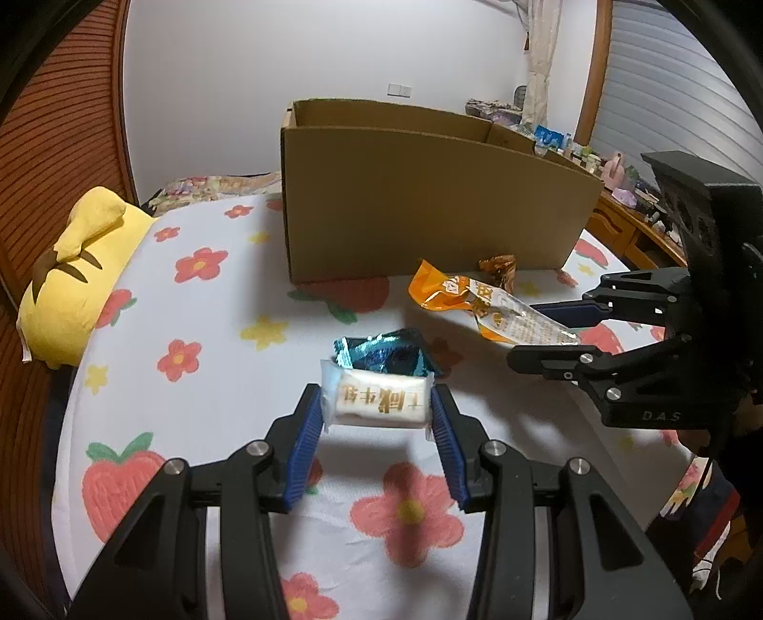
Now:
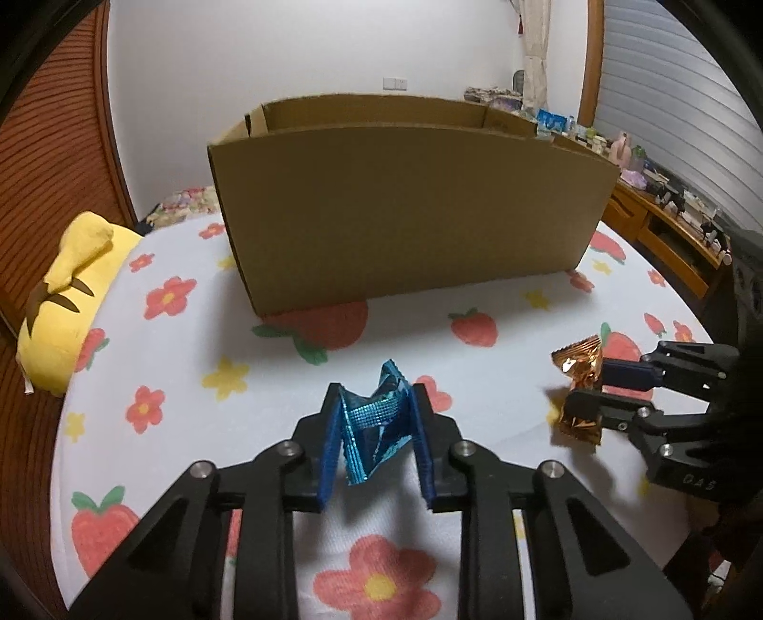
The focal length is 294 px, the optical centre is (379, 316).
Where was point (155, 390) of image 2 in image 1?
[191, 342]
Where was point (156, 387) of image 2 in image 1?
[191, 340]
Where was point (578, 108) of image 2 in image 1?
[576, 127]
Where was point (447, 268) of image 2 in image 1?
[456, 255]
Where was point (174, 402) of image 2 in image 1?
[210, 353]
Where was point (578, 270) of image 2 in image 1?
[564, 269]
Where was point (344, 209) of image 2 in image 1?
[384, 196]
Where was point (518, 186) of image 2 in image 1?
[518, 192]
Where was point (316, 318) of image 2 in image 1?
[345, 288]
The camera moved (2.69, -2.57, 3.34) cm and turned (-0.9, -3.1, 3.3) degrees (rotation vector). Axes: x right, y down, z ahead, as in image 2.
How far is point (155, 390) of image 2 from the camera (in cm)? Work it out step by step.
Match in image 1: (191, 342)
Lens distortion: too large to triangulate
Depth by eye ≈ 14.5 cm
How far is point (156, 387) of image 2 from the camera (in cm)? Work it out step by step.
Match in image 1: (191, 340)
Lens distortion: too large to triangulate
Depth by eye ≈ 14.7 cm
